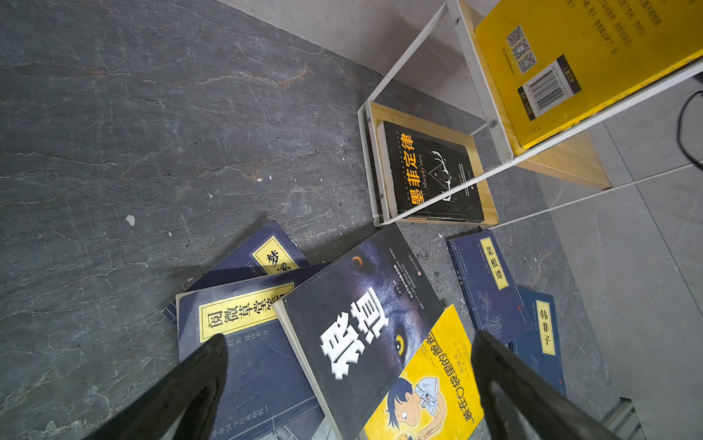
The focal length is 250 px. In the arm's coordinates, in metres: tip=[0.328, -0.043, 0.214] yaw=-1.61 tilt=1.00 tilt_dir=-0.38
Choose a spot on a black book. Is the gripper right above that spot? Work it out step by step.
Black book: at (433, 175)
Going straight down, the gripper lands at: (260, 343)
Gap right in the image ≈ 0.238 m
Gap up in the image ≈ 0.233 m
Image right, in the arm's axes = (cos(yaw), sin(yaw)) = (cos(-1.61), sin(-1.61)) = (-0.039, -0.999)
Image up, in the arm's axes = (-sin(yaw), cos(yaw)) = (0.999, -0.039)
Move = gap right · image right + gap up · image up = 0.238 · (-0.039, -0.999) + 0.233 · (0.999, -0.039) = (0.223, -0.247) m
New position = tip + move = (0.328, -0.043) + (0.223, -0.247) = (0.551, -0.290) m
Length of the move = √(0.223² + (-0.247)²) = 0.333 m
Lined up (within 0.02 m)? 0.333 ≥ 0.02, so no
